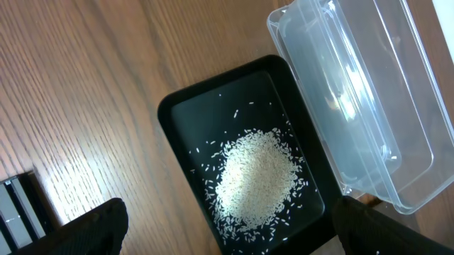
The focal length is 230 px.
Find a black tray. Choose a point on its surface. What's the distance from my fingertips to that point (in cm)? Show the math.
Where the fingertips would meet: at (226, 209), depth ≈ 9.5 cm
Black tray: at (196, 110), depth ≈ 31.1 cm
Forward = object depth - fingertip depth = 31.1 - 9.5 = 21.6 cm
Right of the fingertips ≈ -4.3 cm
Down from the fingertips ≈ -5.7 cm
Total distance = sqrt(forward^2 + right^2 + down^2) = sqrt(21.6^2 + (-4.3)^2 + (-5.7)^2) = 22.7 cm
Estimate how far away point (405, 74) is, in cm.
32.1
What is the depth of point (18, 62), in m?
0.259
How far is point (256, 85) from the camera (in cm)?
33.6
